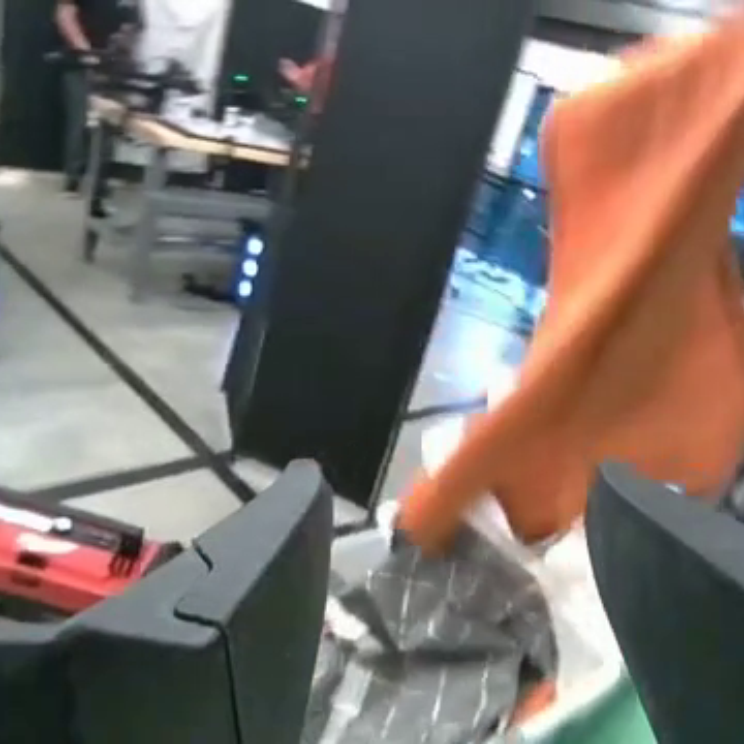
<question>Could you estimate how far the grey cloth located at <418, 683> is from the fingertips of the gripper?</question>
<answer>The grey cloth located at <418, 683> is 15.1 inches away.</answer>
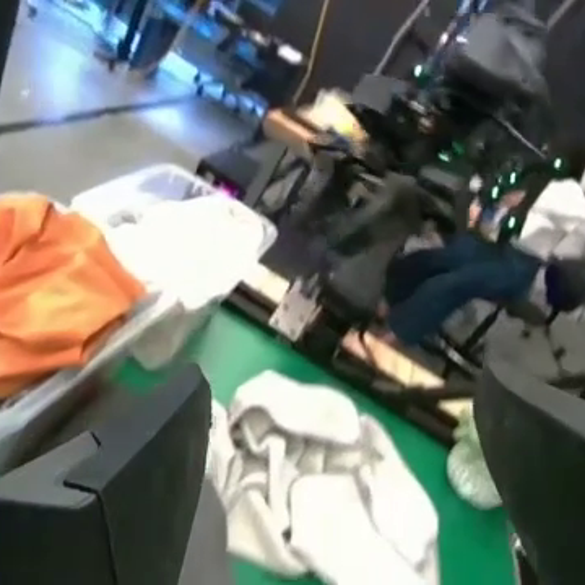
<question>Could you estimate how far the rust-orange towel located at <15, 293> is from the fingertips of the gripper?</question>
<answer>The rust-orange towel located at <15, 293> is 14.9 inches away.</answer>
